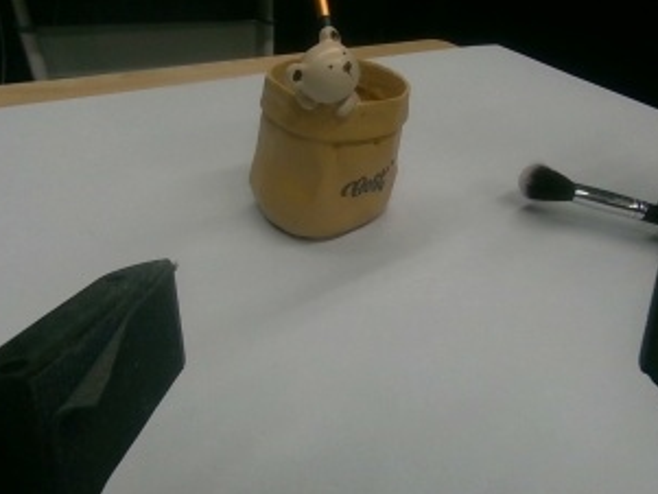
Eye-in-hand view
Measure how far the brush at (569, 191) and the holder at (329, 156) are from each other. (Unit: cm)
16.6cm or so.
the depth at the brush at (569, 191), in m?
0.293m or so.
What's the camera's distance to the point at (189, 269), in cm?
23.8cm or so.
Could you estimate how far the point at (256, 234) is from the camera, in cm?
Approximately 26.5cm.
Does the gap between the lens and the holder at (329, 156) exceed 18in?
No.
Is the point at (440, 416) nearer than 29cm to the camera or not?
Yes.
